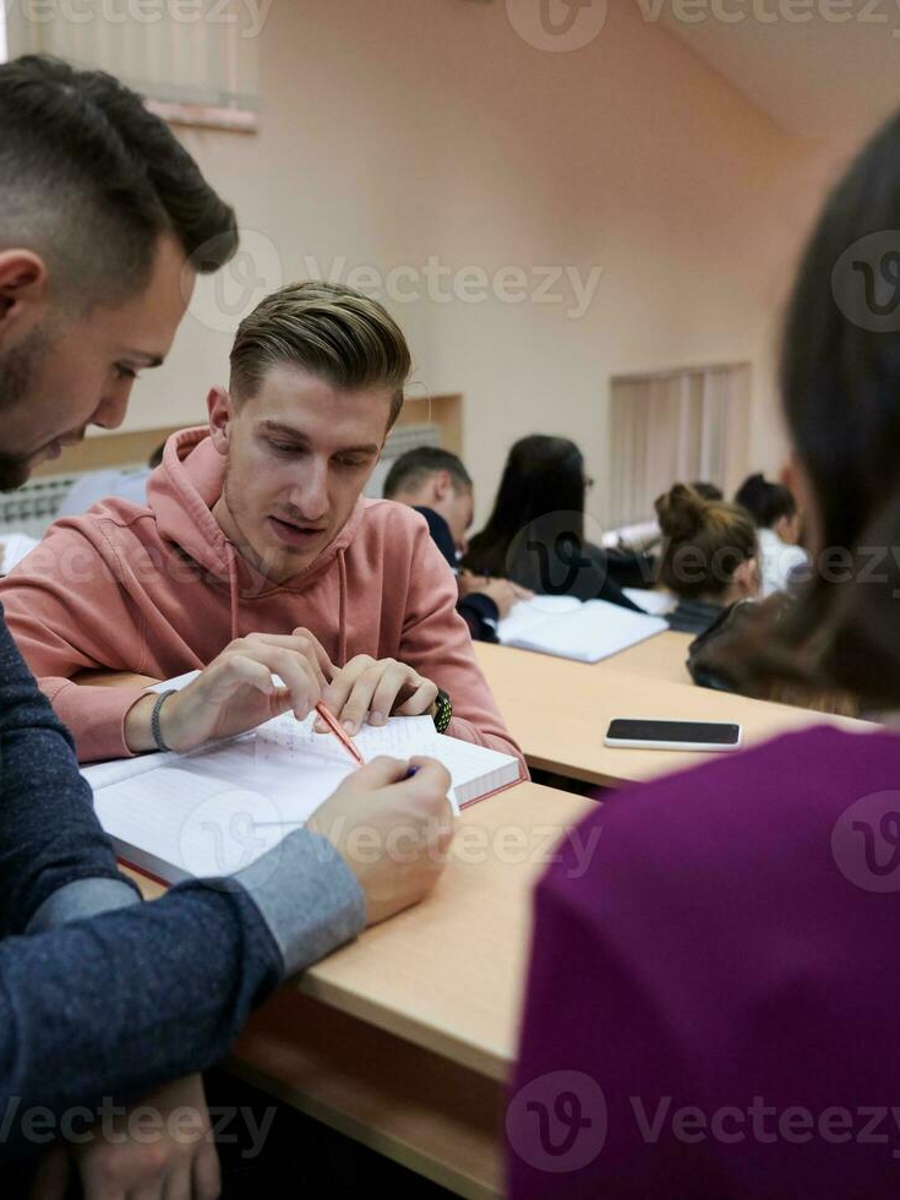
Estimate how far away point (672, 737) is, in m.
1.60
